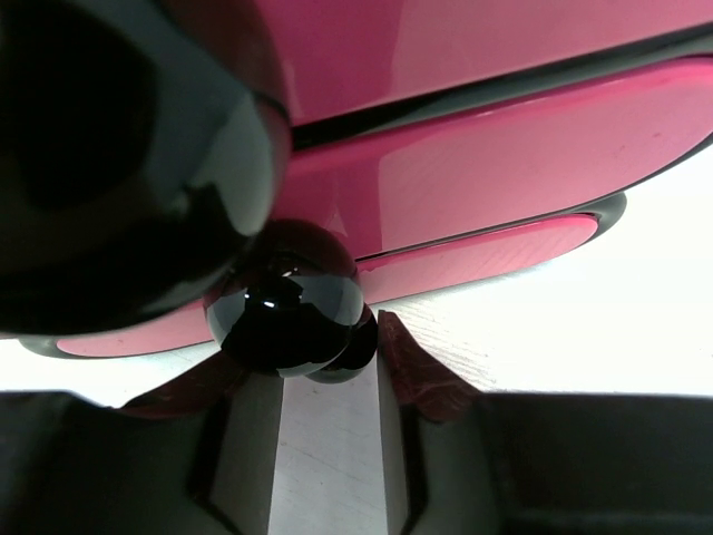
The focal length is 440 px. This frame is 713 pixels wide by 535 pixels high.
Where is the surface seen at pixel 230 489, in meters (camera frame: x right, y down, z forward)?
(-0.021, 0.039, 0.078)

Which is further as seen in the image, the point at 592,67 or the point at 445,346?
the point at 445,346

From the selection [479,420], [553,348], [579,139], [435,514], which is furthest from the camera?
[553,348]

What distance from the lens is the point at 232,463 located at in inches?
3.11

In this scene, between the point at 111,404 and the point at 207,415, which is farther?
the point at 111,404

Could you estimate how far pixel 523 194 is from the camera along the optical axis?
10.3cm

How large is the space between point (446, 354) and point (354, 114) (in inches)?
4.69

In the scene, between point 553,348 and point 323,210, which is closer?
point 323,210

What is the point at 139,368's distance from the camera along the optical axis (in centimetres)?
18.2

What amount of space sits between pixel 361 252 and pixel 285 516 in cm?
10.8

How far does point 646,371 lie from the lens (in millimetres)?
159

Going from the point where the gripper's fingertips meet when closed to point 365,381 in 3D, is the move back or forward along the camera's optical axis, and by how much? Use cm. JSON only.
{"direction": "forward", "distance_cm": 2.0}

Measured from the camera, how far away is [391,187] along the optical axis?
0.090 m

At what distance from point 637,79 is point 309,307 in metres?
0.072

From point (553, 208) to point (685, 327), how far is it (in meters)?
0.095

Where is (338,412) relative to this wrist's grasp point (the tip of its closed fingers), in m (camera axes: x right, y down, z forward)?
(0.001, 0.037, 0.018)

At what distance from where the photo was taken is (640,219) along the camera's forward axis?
0.175 m

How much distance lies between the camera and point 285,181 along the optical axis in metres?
0.081

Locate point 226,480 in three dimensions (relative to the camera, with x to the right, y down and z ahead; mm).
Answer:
(-21, 37, 76)

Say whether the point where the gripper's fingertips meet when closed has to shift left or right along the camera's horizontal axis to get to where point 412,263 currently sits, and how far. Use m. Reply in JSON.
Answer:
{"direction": "right", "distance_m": 0.024}

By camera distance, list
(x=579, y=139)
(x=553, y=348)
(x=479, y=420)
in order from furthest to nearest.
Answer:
(x=553, y=348) → (x=579, y=139) → (x=479, y=420)

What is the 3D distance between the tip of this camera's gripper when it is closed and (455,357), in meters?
0.053

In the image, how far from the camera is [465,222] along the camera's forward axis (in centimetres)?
11.1

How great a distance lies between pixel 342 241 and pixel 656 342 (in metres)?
0.133

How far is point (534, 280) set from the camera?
17.3cm

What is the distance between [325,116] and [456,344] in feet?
0.402

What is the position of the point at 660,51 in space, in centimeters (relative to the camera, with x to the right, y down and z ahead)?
(5.1, -3.6, 7.0)
